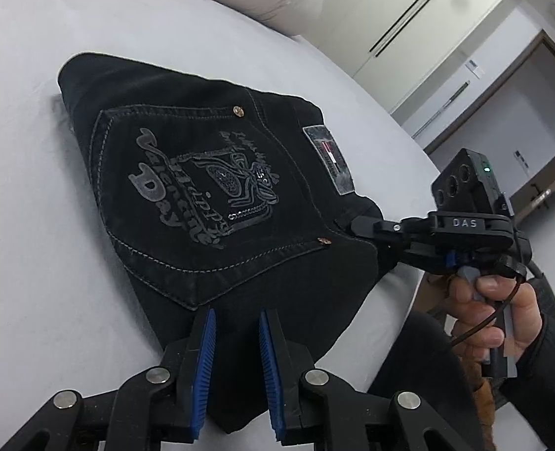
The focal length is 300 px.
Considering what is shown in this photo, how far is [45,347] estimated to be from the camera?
79mm

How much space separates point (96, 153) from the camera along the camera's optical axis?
13.0 cm

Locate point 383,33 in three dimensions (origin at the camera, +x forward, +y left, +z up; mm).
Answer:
(2074, -931, 1599)

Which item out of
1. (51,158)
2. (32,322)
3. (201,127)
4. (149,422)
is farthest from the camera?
(201,127)

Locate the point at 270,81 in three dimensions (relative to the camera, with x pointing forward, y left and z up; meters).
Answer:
(0.417, 0.006, 0.212)

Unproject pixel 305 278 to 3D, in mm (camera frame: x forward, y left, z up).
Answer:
(172, -16, -30)

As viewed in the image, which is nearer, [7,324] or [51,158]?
[7,324]

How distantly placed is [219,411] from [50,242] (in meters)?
0.101

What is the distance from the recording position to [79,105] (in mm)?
139

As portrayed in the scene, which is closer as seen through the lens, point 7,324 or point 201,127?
point 7,324

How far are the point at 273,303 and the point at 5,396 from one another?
0.127 metres

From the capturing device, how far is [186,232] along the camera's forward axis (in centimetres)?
14.3

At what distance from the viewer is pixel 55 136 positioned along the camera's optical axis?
0.437 ft

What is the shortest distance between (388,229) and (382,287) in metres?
0.052

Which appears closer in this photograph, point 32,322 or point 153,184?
point 32,322

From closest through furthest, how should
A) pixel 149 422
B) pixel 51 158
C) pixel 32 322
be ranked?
1. pixel 149 422
2. pixel 32 322
3. pixel 51 158

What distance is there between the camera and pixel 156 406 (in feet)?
0.206

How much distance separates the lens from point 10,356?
0.067 m

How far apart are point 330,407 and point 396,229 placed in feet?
0.660

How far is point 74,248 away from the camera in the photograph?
0.359ft

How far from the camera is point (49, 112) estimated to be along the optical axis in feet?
0.456

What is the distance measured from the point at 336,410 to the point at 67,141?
17.7cm

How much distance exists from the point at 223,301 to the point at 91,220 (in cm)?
7.3
